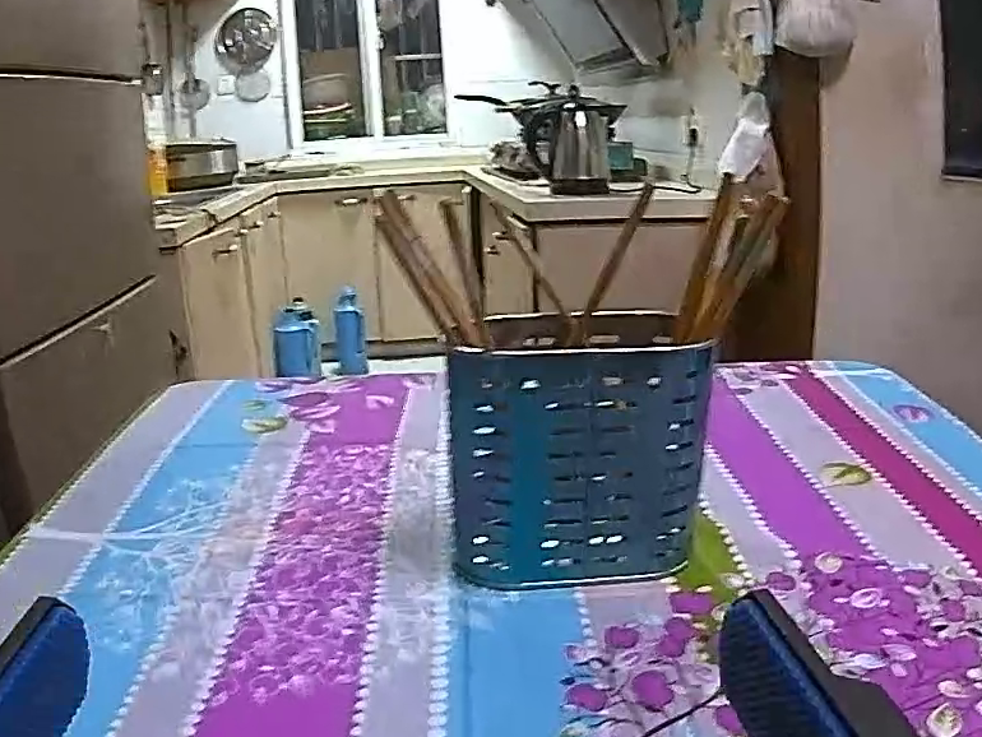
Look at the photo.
So how far away from us is the blue utensil holder seen at <574, 448> in this picture, in cm? Round it. 41
What's the depth of the kettle seen at <566, 137> in this frame, in cm? Round it. 185
How long would a straight line from the blue utensil holder seen at <574, 448> to the kettle seen at <566, 137> be, in cm? Round it. 160
What's the minimum gripper opening that fits around the blue utensil holder seen at <574, 448>, in cm? Round it. 14
